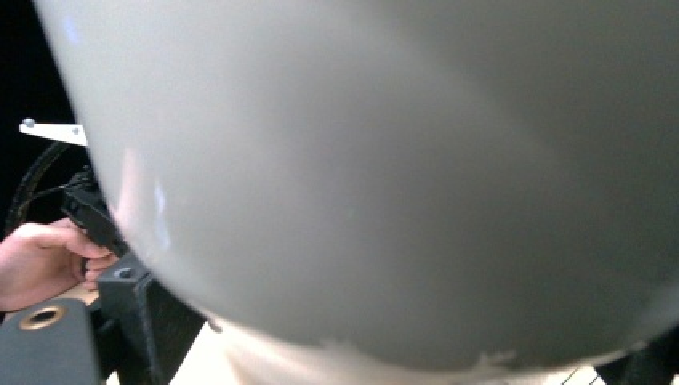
Seen from the camera, the spot at pixel (48, 236) lies at a depth of 318 millimetres.
Seen from the camera, the spot at pixel (93, 207) lies at a depth of 301 millimetres.
Seen from the camera, the spot at pixel (109, 235) lies at a depth of 309 millimetres.
Seen from the camera, the spot at pixel (88, 202) lies at a depth of 303 millimetres.
Seen from the camera, the spot at pixel (98, 246) lies at a depth of 330 millimetres.
Seen from the camera, the spot at pixel (90, 207) lies at a depth of 301 millimetres.
